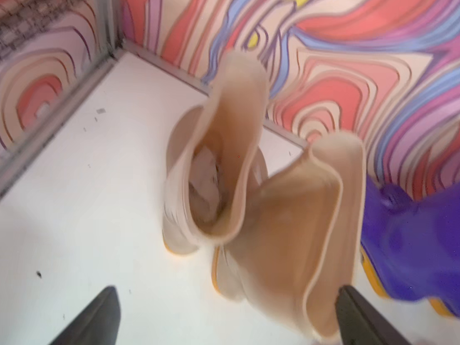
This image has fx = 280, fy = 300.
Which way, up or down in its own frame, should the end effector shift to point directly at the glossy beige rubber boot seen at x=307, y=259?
Down.
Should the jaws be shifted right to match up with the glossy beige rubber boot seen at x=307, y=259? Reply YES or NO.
YES.
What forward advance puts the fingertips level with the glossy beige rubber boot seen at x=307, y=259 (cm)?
Approximately 9cm.
